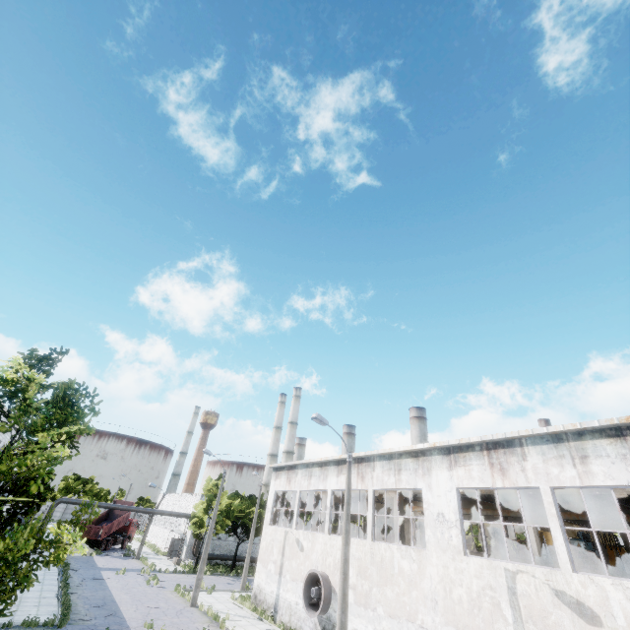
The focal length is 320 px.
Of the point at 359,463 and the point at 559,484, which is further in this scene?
the point at 359,463

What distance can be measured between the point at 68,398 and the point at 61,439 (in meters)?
1.49

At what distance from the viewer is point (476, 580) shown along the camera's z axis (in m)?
13.0

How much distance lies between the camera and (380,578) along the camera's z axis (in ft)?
54.1

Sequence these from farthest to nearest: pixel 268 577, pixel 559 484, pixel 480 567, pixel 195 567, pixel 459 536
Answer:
pixel 195 567
pixel 268 577
pixel 459 536
pixel 480 567
pixel 559 484

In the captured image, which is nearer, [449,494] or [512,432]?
[512,432]

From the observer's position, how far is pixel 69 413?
8.98 metres

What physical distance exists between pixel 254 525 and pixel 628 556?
1155 inches

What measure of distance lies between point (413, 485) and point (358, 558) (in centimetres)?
560

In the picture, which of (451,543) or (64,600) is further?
(64,600)

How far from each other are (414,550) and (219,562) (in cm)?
3962

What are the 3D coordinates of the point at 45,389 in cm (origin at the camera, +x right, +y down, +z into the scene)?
(-816, 225, 955)

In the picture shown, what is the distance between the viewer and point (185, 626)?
61.4 feet

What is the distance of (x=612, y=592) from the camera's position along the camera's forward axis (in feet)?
32.6

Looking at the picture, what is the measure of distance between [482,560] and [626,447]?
7.13m

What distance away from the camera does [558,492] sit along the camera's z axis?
14273 millimetres

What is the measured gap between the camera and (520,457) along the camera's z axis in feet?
44.3

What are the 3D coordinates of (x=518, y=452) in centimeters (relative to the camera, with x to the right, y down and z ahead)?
(880, 594, 1363)

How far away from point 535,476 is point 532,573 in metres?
3.33

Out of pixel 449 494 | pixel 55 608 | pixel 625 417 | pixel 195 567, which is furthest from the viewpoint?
pixel 195 567

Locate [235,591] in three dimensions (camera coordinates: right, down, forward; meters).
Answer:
(-6.60, 22.98, 26.22)

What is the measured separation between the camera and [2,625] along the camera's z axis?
15297mm

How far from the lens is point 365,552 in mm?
17828
